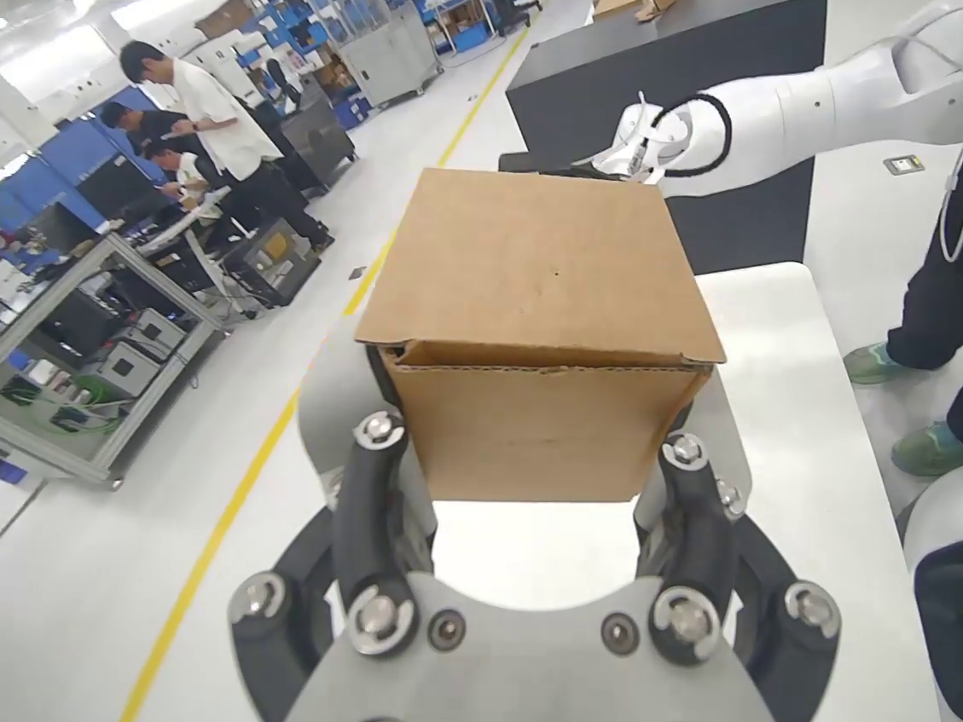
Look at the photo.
A gripper closing on the carton seen at x=536, y=318 needs an opening of about 0.080 meters.
The camera sees the carton seen at x=536, y=318 at a depth of 0.093 meters.
